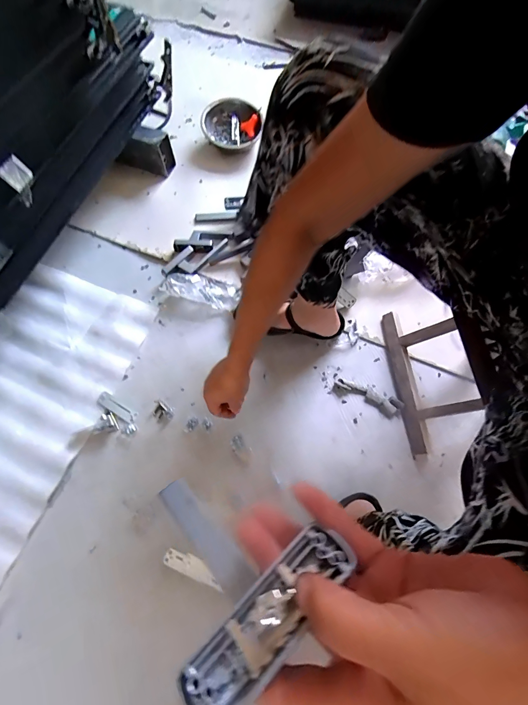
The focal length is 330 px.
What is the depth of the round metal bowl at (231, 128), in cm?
100.2
